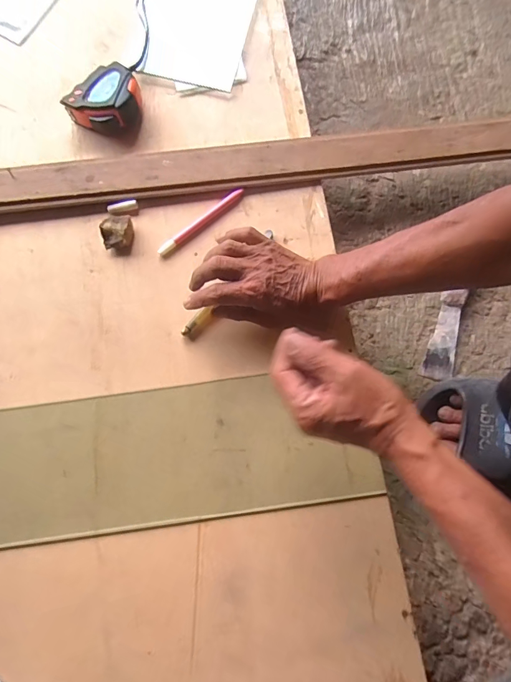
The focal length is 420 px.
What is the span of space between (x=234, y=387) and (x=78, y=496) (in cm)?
20.8

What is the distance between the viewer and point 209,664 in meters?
0.43

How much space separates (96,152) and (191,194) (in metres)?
0.14

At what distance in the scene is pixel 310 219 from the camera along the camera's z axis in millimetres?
516

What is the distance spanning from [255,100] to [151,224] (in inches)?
8.52

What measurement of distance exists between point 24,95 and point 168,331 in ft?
1.21

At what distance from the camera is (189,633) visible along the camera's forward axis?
43.3cm

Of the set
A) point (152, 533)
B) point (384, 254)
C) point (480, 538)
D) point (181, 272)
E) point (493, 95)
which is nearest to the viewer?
point (480, 538)

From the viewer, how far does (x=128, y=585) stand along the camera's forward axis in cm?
44.3

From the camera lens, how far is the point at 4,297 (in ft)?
1.63

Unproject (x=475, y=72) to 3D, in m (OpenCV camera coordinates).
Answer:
(0.314, -0.385, 0.595)

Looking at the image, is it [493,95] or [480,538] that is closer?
[480,538]

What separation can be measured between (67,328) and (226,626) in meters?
0.37

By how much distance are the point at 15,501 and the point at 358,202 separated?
1.816 ft

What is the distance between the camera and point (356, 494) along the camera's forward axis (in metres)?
0.46

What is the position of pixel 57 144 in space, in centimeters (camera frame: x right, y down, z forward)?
(-25.6, -25.3, 53.6)

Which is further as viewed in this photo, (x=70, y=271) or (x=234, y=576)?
(x=70, y=271)

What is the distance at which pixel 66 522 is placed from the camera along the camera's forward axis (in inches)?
17.80

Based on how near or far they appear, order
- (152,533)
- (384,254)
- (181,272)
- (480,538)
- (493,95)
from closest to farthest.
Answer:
(480,538)
(384,254)
(152,533)
(181,272)
(493,95)

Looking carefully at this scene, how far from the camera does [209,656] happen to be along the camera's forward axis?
430mm

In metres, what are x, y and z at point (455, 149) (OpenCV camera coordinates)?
(0.247, -0.236, 0.514)

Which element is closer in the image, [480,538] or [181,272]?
[480,538]

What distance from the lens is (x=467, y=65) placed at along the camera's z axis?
594mm
